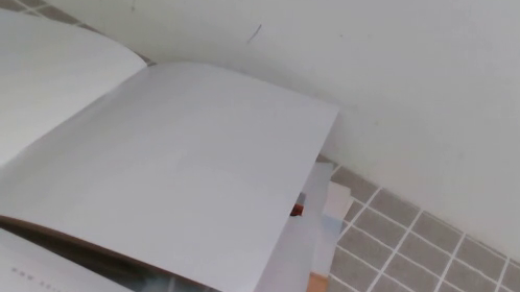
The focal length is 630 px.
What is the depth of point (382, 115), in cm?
55.6
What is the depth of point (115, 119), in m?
0.497
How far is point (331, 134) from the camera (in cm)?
58.6
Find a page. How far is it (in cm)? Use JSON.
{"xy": [180, 173], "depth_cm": 44.9}
